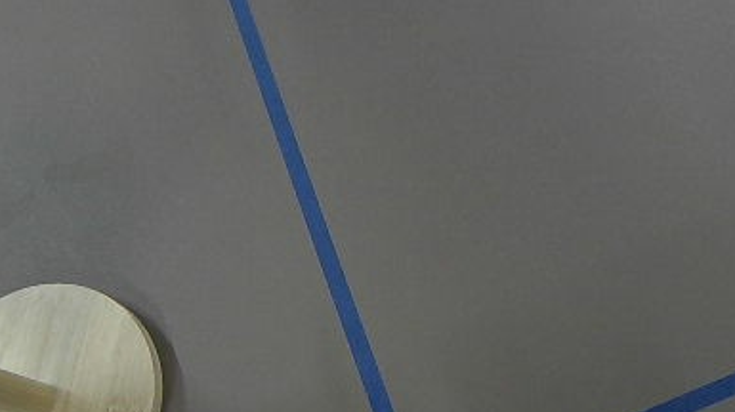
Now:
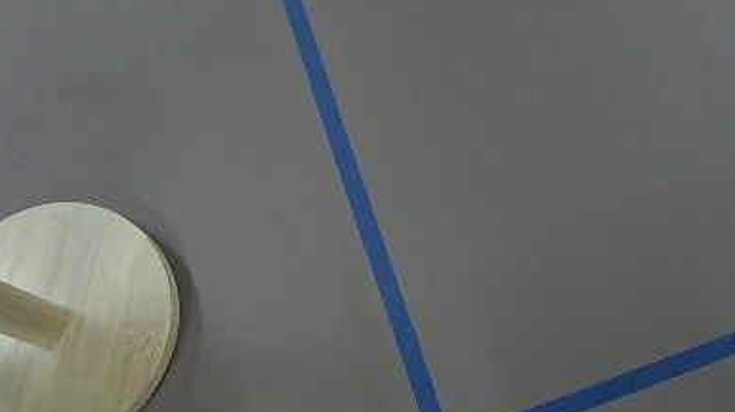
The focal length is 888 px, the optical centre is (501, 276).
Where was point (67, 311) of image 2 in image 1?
[55, 390]
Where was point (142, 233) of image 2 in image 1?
[126, 311]
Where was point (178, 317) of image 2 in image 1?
[161, 391]
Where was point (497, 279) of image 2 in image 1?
[467, 345]
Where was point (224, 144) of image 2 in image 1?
[203, 221]
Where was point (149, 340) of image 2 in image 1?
out of view
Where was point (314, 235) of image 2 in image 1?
[291, 307]
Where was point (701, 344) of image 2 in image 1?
[664, 402]
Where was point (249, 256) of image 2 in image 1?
[229, 330]
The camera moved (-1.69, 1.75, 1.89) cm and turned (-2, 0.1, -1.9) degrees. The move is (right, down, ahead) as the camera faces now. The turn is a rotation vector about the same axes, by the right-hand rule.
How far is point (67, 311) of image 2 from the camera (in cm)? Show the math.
Match in image 1: (55, 390)
Lens distortion: small
With the camera's turn undone = (55, 390) rotated by (2, -0.1, 1.9) degrees = (52, 344)
Parallax in y = 344 - 311 = 33 px
Pixels from centre = 344 - 276 = 68 px
Depth = (focal length * move down - pixels from centre * move ahead) / parallax = (888 * 1.75 - 68 * 1.89) / 33 = (1554 - 128.52) / 33 = 1425.48 / 33 = 43.2 cm
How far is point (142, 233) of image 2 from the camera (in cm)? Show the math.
Match in image 1: (126, 311)
Lens distortion: small
With the camera's turn undone = (126, 311) rotated by (2, -0.1, 1.9) degrees = (124, 268)
Parallax in y = 268 - 233 = 35 px
Pixels from centre = 268 - 276 = -8 px
Depth = (focal length * move down - pixels from centre * move ahead) / parallax = (888 * 1.75 - (-8) * 1.89) / 35 = (1554 - (-15.12)) / 35 = 1569.12 / 35 = 44.8 cm
